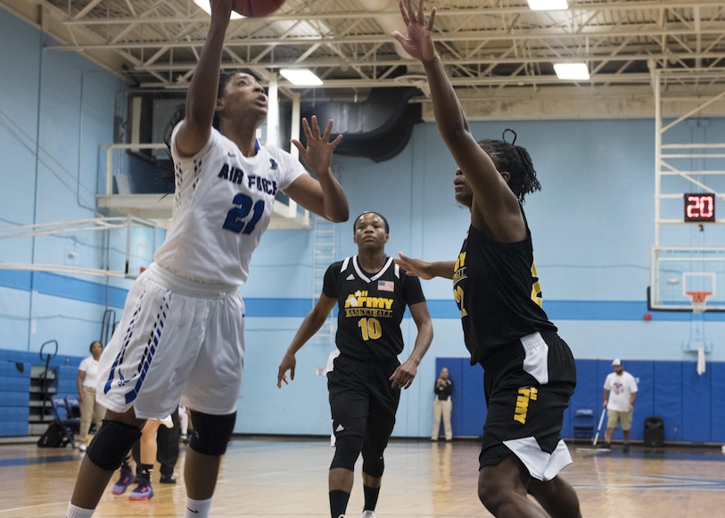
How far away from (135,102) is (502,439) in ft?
65.6

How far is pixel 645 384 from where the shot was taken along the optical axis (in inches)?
880

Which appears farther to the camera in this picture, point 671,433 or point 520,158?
point 671,433

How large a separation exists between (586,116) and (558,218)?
7.77 feet

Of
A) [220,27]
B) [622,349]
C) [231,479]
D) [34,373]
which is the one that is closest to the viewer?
[220,27]

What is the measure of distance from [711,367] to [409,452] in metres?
7.69

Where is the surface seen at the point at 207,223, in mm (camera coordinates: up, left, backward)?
(136, 593, -4006)

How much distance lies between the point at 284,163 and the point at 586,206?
1952 cm

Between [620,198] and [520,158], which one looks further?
[620,198]

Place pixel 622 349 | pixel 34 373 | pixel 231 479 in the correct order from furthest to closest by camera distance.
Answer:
pixel 622 349 → pixel 34 373 → pixel 231 479

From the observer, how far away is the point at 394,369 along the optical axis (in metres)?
6.08

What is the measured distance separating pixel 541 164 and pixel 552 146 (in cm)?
50

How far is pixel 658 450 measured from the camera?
20.4 m

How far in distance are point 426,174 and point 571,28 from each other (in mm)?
5636

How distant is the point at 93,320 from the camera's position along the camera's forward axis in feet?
69.7

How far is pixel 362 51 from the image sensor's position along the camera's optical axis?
72.9 ft

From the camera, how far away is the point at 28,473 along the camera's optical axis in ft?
37.6

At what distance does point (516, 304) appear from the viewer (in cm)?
392

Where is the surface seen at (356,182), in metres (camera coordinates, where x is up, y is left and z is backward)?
(1.80, 0.15, -24.58)

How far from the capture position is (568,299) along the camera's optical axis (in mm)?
23142

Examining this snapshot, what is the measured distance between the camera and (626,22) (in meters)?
20.4

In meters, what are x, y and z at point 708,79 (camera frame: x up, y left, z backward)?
(3.87, -7.47, -22.55)

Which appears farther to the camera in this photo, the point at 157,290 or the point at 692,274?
the point at 692,274
